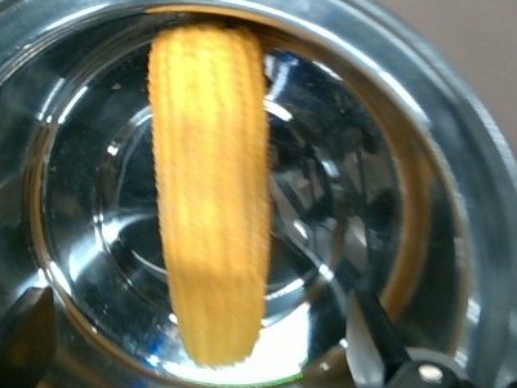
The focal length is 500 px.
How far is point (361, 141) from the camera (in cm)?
24.0
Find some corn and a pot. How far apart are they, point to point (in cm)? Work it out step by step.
Corn: at (205, 74), depth ≈ 16.3 cm
Pot: at (8, 186), depth ≈ 22.1 cm
Difference across the image ≈ 10.2 cm
Depth difference = 22.1 - 16.3 = 5.8 cm
Total distance = √(difference across the image² + depth difference²) = √(10.2² + 5.8²) = 11.7 cm
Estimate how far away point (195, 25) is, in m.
0.169
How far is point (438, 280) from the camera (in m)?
0.201
